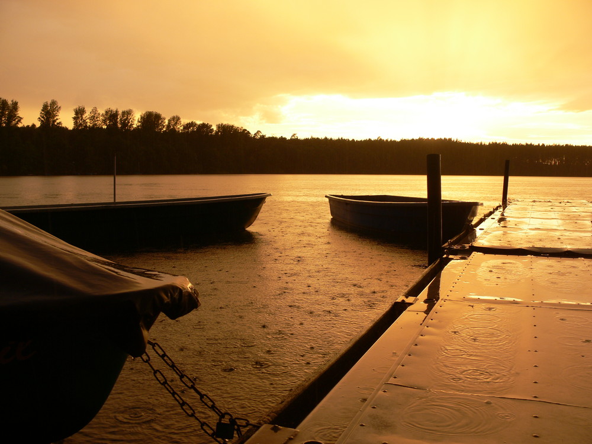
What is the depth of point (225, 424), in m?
2.99
